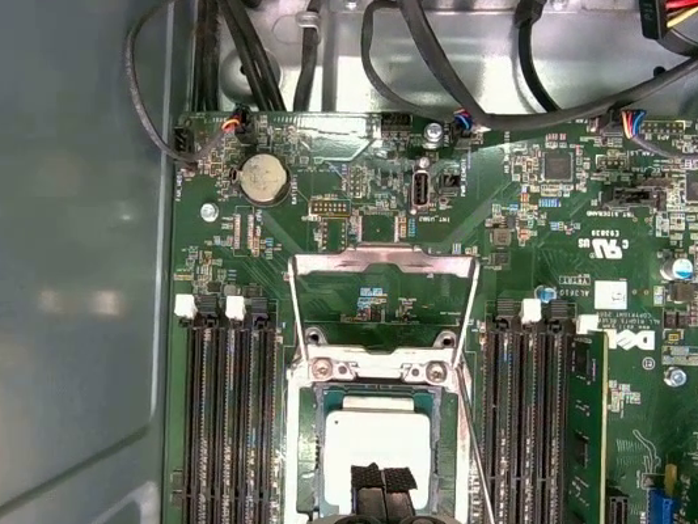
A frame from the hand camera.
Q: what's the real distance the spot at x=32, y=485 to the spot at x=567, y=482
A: Straight line: 18.7cm.
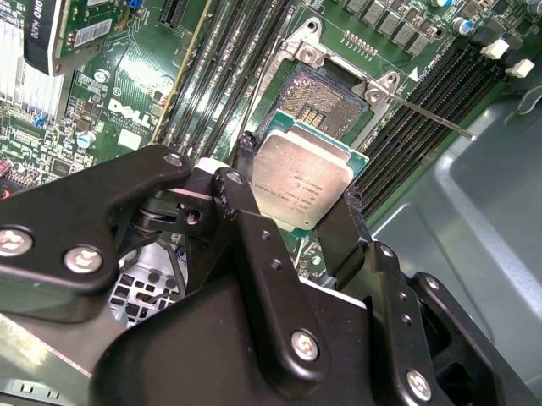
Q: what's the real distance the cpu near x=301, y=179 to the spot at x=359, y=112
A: Straight line: 8.6cm.
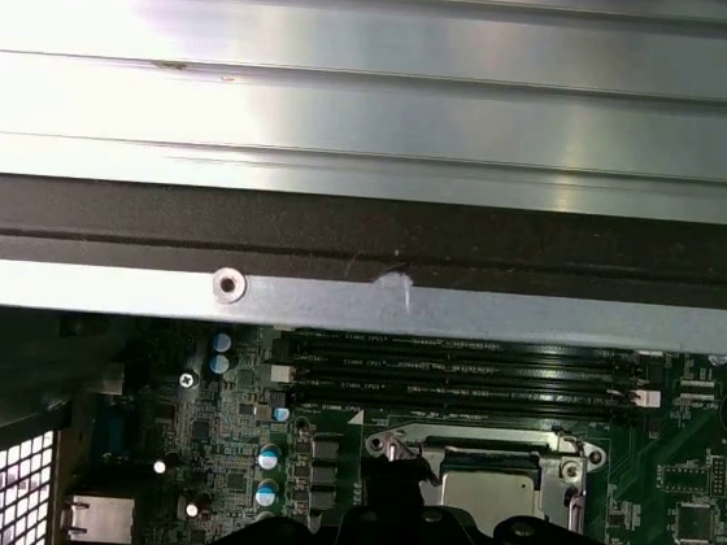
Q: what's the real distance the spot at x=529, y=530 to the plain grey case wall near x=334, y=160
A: Straight line: 19.1cm.
